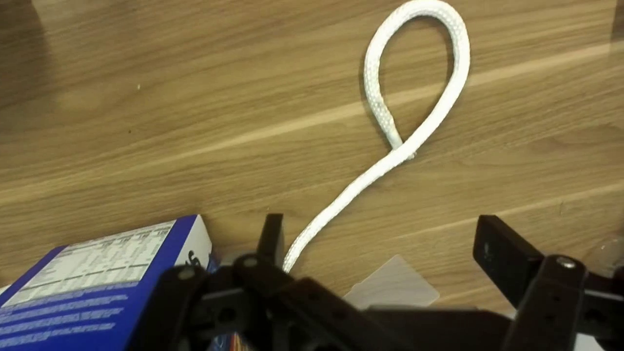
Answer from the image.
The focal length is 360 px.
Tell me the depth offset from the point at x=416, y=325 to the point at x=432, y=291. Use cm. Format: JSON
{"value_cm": 36.4}
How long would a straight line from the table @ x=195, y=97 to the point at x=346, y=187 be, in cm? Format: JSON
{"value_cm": 17.9}
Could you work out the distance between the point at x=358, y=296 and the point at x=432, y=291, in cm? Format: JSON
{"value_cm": 9.5}
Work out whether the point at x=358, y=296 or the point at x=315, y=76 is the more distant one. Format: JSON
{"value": "point at x=358, y=296"}
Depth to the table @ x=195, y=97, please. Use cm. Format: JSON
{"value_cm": 34.0}
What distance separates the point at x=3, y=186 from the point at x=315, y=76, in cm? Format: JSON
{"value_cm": 32.9}
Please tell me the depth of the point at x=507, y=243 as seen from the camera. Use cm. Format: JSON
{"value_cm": 13.4}
